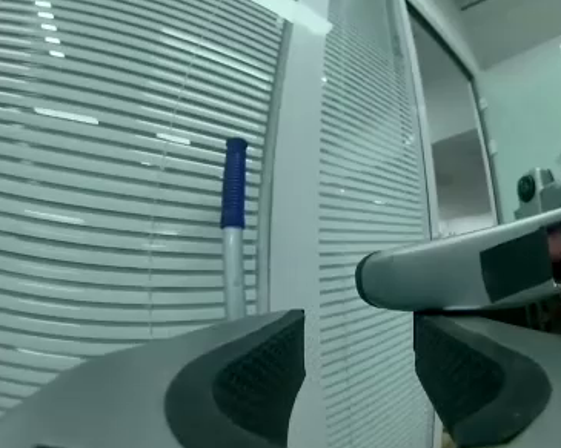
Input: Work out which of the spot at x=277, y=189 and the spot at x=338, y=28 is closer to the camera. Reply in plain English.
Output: For the spot at x=277, y=189 versus the spot at x=338, y=28, closer to the camera is the spot at x=277, y=189.
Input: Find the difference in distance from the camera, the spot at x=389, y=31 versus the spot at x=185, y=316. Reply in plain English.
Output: Measured from the camera, the spot at x=389, y=31 sits behind the spot at x=185, y=316 by 12.3 inches.
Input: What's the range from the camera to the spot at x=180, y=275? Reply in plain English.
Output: The range from the camera to the spot at x=180, y=275 is 13.1 inches.
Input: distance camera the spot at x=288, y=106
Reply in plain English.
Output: Relative to the camera, the spot at x=288, y=106 sits at a depth of 16.8 inches.
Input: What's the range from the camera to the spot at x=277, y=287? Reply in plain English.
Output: The z-distance from the camera to the spot at x=277, y=287 is 15.2 inches.
